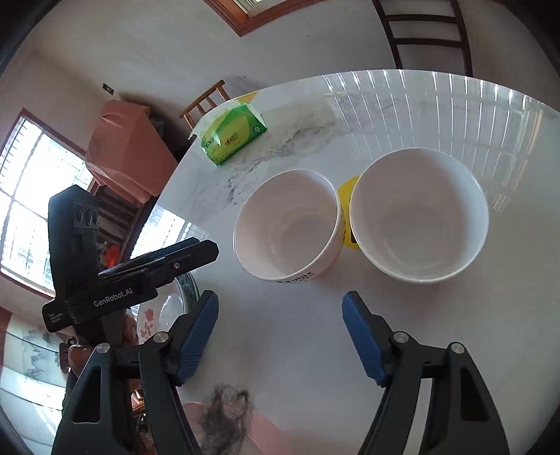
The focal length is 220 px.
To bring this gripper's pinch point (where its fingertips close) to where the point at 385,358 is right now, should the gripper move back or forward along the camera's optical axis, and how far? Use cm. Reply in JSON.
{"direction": "back", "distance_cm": 6.4}

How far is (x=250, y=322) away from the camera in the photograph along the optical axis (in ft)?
0.800

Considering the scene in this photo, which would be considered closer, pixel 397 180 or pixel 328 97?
pixel 397 180

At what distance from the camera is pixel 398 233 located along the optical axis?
0.614 feet

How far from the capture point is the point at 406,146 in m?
0.218

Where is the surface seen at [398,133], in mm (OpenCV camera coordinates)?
(160, -138, 230)

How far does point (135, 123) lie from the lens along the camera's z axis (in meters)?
1.506

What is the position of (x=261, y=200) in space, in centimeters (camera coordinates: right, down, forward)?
(-2.0, -4.2, 23.7)

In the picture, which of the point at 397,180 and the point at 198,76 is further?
the point at 198,76

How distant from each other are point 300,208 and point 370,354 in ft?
0.635

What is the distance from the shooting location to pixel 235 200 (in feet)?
1.153

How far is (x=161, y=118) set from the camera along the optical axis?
5.859ft

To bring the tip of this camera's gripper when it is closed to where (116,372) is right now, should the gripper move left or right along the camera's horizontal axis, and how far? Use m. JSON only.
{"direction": "left", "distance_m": 0.068}

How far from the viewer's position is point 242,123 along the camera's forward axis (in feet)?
1.200

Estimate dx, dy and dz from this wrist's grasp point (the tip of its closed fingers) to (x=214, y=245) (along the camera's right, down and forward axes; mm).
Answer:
(-54, -30, 43)

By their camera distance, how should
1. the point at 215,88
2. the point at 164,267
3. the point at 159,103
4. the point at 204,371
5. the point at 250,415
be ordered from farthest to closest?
1. the point at 159,103
2. the point at 215,88
3. the point at 204,371
4. the point at 250,415
5. the point at 164,267

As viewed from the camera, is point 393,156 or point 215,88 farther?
point 215,88

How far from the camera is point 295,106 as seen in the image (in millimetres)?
379

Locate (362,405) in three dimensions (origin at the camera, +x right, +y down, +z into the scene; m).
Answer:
(0.077, 0.154, 0.142)

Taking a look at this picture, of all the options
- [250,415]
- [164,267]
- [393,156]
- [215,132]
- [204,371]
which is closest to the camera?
[164,267]

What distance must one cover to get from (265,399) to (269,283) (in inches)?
5.55

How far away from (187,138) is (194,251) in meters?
2.400

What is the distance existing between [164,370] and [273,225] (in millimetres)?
212

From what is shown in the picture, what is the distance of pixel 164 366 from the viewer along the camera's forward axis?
0.198 ft

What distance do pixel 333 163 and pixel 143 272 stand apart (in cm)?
25.1

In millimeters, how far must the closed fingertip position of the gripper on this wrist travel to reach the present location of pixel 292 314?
102

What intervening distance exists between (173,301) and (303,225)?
246mm
